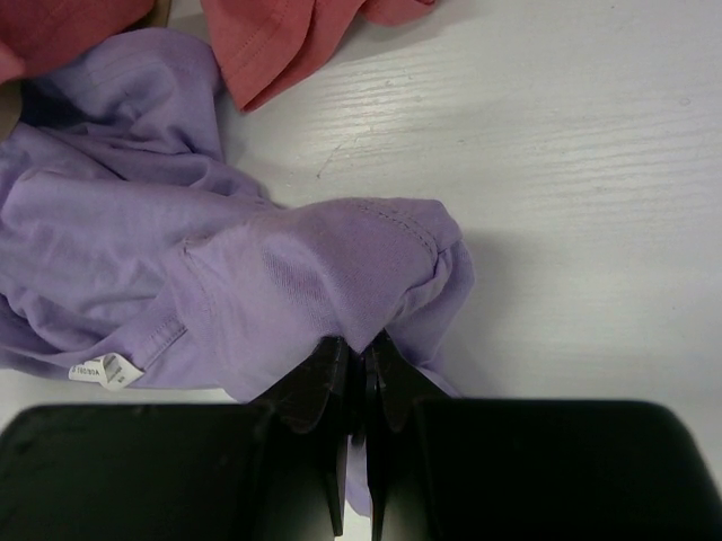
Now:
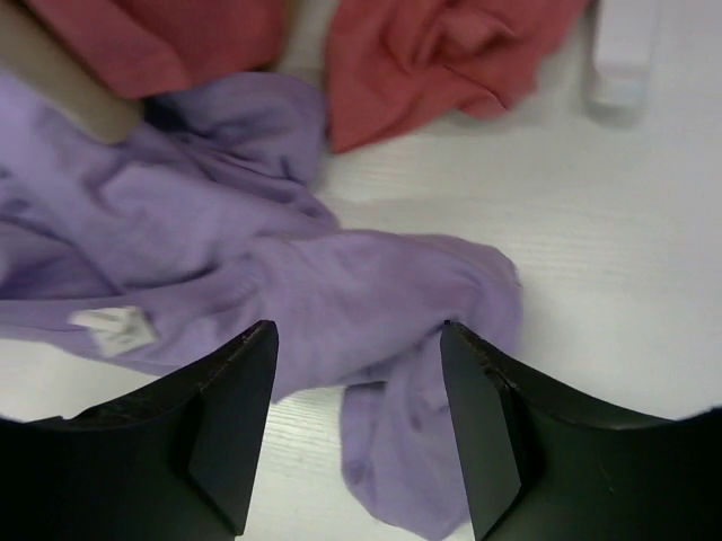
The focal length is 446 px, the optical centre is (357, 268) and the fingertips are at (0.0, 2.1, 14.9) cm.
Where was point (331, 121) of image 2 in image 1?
[223, 72]
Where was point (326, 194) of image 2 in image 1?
[248, 160]
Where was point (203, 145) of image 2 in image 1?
[100, 134]
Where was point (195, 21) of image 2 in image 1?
out of view
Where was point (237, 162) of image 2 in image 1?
[135, 146]
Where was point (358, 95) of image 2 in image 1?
[240, 32]
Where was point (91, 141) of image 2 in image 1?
out of view
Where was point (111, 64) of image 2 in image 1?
out of view
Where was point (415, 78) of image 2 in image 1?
out of view
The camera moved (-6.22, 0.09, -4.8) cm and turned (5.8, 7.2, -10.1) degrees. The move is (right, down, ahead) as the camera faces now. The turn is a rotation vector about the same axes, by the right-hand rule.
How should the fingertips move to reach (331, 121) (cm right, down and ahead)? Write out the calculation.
In image 1: (223, 72)
Lens distortion: small
Corrected for the turn = (223, 72) rotated by (-5.8, -7.2, 10.1) degrees = (200, 92)
Parallax in x = 200 − 331 = -131 px
Pixels from centre = 200 − 357 = -157 px
Depth = (focal length × move right − pixels from centre × move ahead) ÷ parallax = (446 × (-6.22) − (-157) × (-4.8)) ÷ (-131) = (-2774.12 − 753.6) ÷ (-131) = -3527.72 ÷ (-131) = 26.9 cm
Right of the camera = (x − centre x) × depth ÷ focal length = (331 − 357) × 26.9 ÷ 446 = -1.6 cm
Down from the camera = (y − centre y) × depth ÷ focal length = (121 − 268) × 26.9 ÷ 446 = -8.9 cm
Offset = (right, down, depth) − fingertips = (-1.6, -8.9, 26.9) − (0.0, 2.1, 14.9) = (-1.6, -11.0, 12.0) cm
Would the fingertips close on that exact spot? no
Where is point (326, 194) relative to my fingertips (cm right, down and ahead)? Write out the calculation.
In image 1: (248, 160)
Lens distortion: small
Corrected for the turn = (248, 160) rotated by (-5.8, -7.2, 10.1) degrees = (207, 181)
Parallax in x = 207 − 326 = -119 px
Pixels from centre = 207 − 357 = -150 px
Depth = (focal length × move right − pixels from centre × move ahead) ÷ parallax = (446 × (-6.22) − (-150) × (-4.8)) ÷ (-119) = (-2774.12 − 720) ÷ (-119) = -3494.12 ÷ (-119) = 29.4 cm
Right of the camera = (x − centre x) × depth ÷ focal length = (326 − 357) × 29.4 ÷ 446 = -2.0 cm
Down from the camera = (y − centre y) × depth ÷ focal length = (194 − 268) × 29.4 ÷ 446 = -4.9 cm
Offset = (right, down, depth) − fingertips = (-2.0, -4.9, 29.4) − (0.0, 2.1, 14.9) = (-2.0, -7.0, 14.5) cm
Would the fingertips close on that exact spot? no
